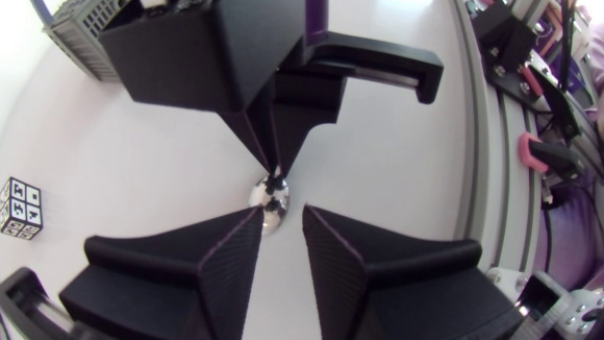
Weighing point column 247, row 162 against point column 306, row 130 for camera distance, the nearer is point column 306, row 130.
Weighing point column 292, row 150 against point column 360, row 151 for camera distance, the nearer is point column 292, row 150.
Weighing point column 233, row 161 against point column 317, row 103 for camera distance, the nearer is point column 317, row 103.
